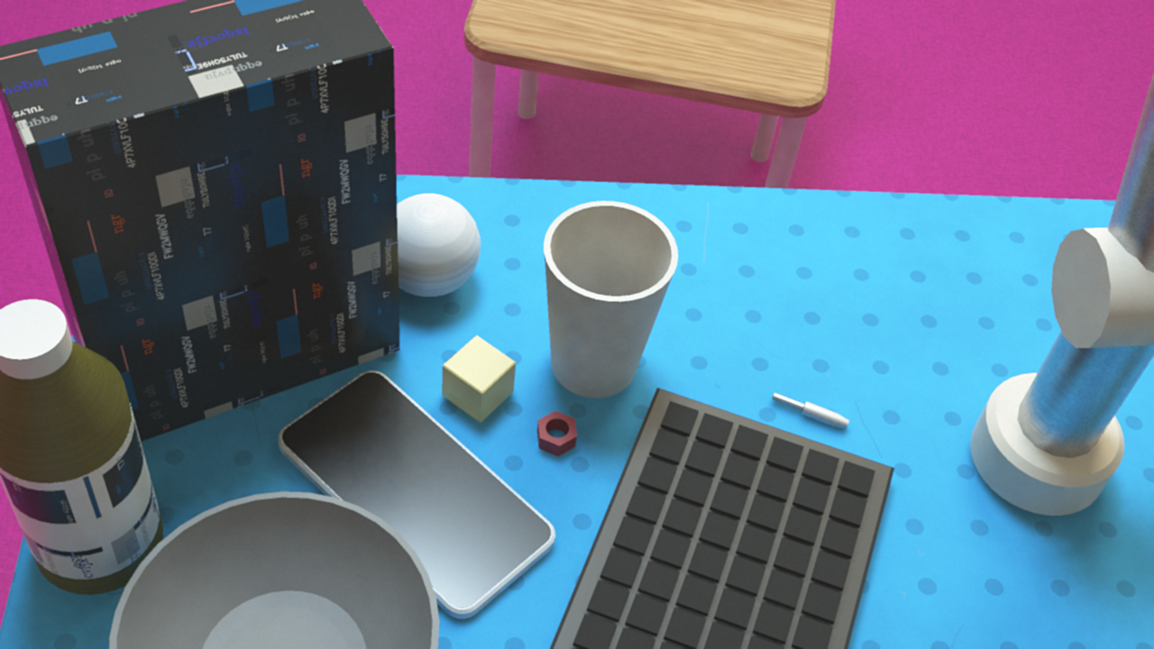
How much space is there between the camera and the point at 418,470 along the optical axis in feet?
2.326

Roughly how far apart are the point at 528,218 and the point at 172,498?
0.874 feet

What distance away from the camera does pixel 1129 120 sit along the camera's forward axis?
7.825 feet

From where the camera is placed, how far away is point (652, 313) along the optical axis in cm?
70.5

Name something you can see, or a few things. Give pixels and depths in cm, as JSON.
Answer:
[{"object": "nut", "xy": [560, 425], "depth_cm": 73.8}, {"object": "bottle", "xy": [71, 455], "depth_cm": 57.6}]

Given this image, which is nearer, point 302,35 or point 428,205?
point 302,35

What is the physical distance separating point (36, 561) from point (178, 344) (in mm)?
119

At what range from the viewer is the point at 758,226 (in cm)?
84.8

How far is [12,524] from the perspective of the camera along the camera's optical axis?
172.7cm

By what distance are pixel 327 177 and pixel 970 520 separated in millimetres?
369

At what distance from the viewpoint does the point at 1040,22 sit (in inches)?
99.77

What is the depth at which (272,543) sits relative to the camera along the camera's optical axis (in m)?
0.663

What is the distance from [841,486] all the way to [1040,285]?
0.215 meters

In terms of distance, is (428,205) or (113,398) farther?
(428,205)

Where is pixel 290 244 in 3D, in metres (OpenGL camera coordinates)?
(-0.134, 0.037, -0.662)

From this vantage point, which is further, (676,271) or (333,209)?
(676,271)

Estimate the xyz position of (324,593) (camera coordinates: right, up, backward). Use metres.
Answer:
(-0.119, -0.127, -0.664)

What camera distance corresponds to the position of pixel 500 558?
2.235 feet
